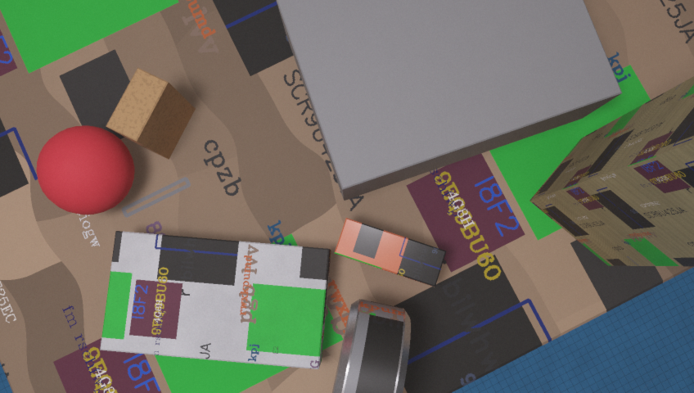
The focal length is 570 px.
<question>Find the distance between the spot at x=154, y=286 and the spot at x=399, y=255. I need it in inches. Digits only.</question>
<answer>6.0</answer>
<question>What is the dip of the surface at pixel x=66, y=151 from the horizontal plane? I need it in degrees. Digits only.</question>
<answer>13</answer>
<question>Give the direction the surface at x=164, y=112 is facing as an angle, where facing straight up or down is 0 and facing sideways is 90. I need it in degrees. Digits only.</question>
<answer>90</answer>
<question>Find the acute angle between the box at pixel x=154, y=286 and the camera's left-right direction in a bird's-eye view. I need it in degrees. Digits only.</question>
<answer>5</answer>
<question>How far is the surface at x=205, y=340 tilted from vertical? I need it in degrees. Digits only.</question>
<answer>90</answer>
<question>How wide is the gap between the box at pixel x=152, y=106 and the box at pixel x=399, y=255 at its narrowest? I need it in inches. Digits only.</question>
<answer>5.1</answer>
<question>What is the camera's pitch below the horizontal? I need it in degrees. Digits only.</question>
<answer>83</answer>
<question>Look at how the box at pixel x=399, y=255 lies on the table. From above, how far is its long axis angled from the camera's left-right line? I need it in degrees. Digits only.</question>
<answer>18</answer>
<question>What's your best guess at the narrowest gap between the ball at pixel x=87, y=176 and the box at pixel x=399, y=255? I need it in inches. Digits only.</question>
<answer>5.4</answer>
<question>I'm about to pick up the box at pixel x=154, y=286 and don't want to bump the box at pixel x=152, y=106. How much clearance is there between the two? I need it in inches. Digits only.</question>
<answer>2.1</answer>
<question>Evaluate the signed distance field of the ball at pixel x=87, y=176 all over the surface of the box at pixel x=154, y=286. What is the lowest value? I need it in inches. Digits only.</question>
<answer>0.6</answer>
